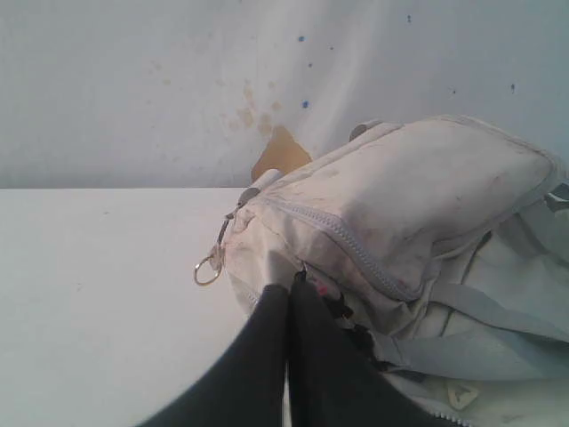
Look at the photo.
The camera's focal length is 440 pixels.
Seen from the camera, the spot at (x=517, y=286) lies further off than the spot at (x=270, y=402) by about 35.5 cm.
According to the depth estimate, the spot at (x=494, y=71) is 72.2 cm from the camera.
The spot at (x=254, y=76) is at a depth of 72.5 cm.
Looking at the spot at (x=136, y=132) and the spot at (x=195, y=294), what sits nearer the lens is the spot at (x=195, y=294).
